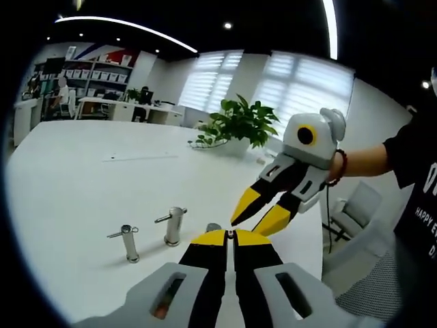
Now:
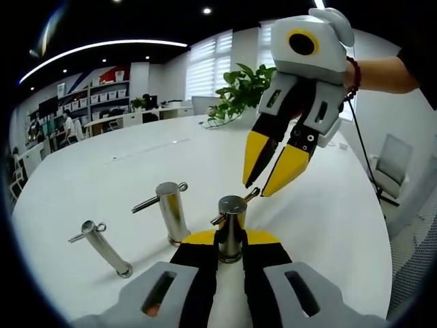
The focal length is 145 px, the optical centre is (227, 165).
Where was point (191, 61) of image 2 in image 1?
[195, 69]
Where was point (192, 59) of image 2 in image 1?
[197, 67]
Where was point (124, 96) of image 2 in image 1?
[123, 81]
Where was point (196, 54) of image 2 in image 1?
[203, 63]
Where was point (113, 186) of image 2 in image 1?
[115, 187]
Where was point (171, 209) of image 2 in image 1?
[177, 223]
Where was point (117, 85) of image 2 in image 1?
[120, 68]
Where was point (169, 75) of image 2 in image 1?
[171, 75]
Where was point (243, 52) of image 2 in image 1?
[246, 75]
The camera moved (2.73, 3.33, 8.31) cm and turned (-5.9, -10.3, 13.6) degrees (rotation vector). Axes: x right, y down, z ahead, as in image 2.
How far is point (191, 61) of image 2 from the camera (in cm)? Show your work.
In image 1: (195, 69)
Lens distortion: too large to triangulate
Depth ~ 347.5 cm
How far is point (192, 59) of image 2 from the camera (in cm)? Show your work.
In image 1: (197, 67)
Lens distortion: too large to triangulate
Depth ~ 342.7 cm
